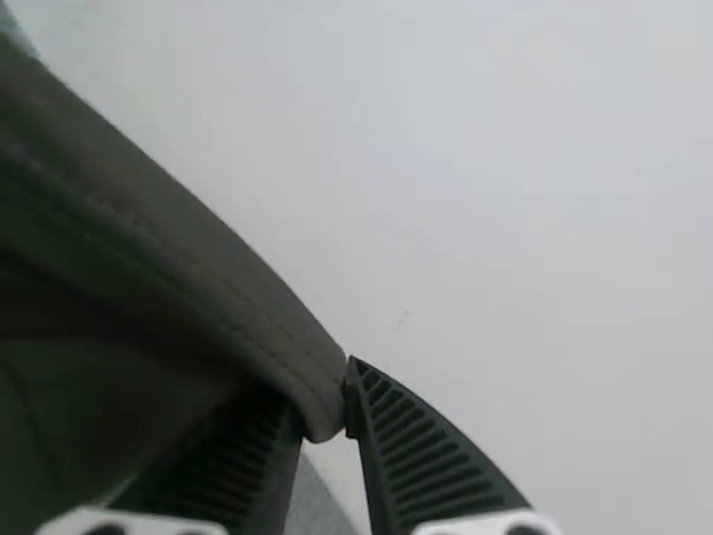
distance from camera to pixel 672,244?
28.1 cm, roughly.
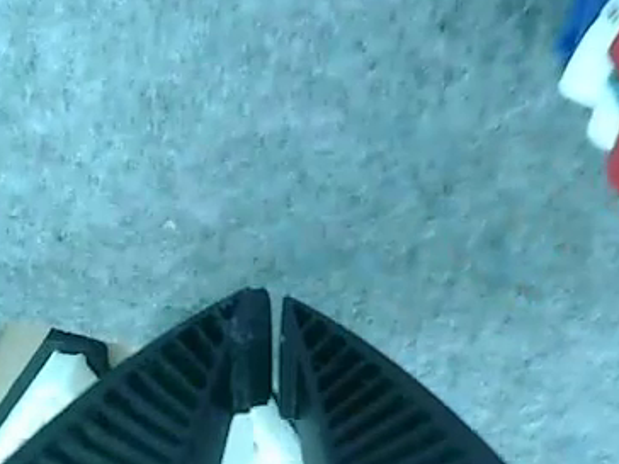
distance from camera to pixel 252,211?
20.8 cm, roughly.
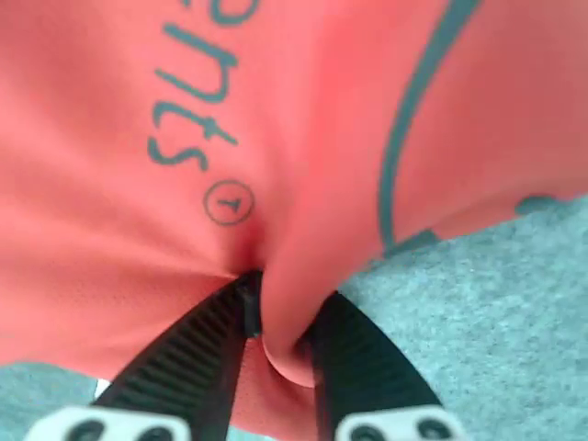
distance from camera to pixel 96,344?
13.5 cm, roughly.
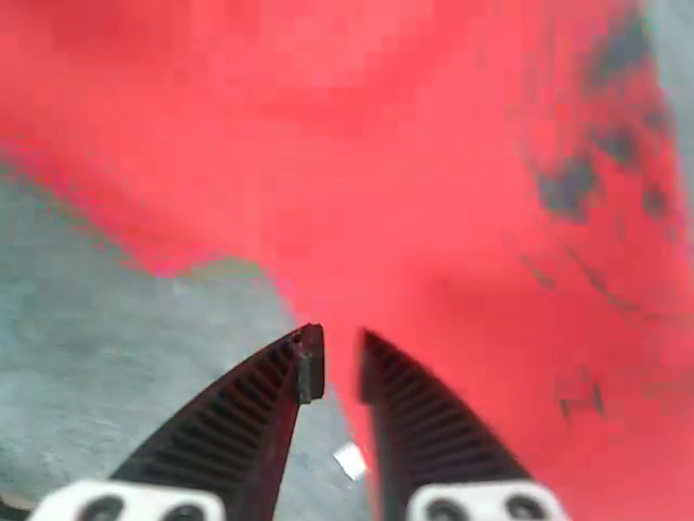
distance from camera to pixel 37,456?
23.1 cm, roughly.
